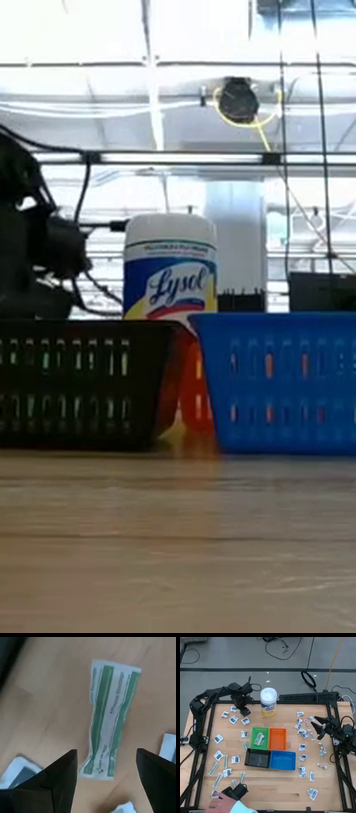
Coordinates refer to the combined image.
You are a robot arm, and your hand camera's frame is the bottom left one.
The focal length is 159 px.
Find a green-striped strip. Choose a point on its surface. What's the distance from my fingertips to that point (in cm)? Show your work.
Where the fingertips would meet: pixel (106, 754), depth ≈ 11.0 cm
Green-striped strip: pixel (110, 717), depth ≈ 11.1 cm
Ahead = object depth − fingertip depth = 11.1 − 11.0 = 0.1 cm
Right of the fingertips ≈ 0.3 cm
Down from the fingertips ≈ -2.5 cm
Straight-line distance = √(ahead² + right² + down²) = √(0.1² + 0.3² + (-2.5)²) = 2.5 cm
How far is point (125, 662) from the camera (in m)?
0.099
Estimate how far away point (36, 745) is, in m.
0.116
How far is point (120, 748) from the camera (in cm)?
12.1
